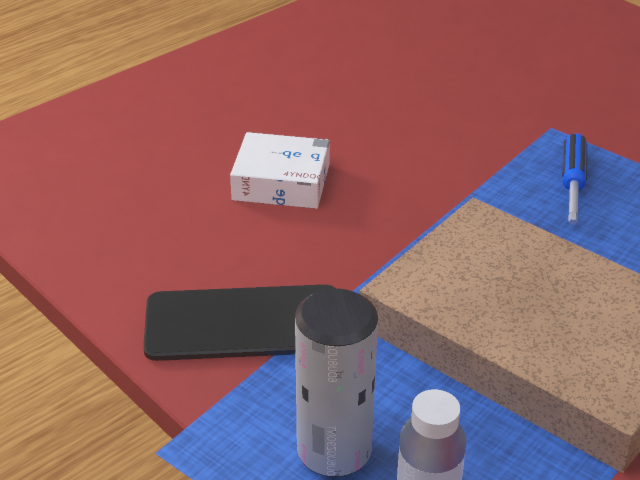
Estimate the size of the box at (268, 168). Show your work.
Physical size: about 8.5 cm
Opposite edges: (234, 165), (326, 174)
Size in pixels = sqrt((326 - 234)^2 + (174 - 165)^2) = 92 px
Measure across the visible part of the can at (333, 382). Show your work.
Physical size: about 5.1 cm
Opposite edges: (296, 382), (374, 382)
Size in pixels = 374 - 296 = 78 px
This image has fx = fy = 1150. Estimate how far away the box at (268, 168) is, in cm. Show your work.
Depth = focal length * physical size / size in pixels = 1150 * 8.5 / 92 = 106.2 cm
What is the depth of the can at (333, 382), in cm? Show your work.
Depth = focal length * physical size / size in pixels = 1150 * 5.1 / 78 = 75.2 cm
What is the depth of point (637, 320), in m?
0.865
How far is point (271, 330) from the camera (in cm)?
90.0
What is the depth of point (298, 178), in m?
1.024
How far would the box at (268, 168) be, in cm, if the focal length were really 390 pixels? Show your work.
Depth = focal length * physical size / size in pixels = 390 * 8.5 / 92 = 36.0 cm
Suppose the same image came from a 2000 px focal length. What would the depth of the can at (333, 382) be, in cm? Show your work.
Depth = focal length * physical size / size in pixels = 2000 * 5.1 / 78 = 130.8 cm
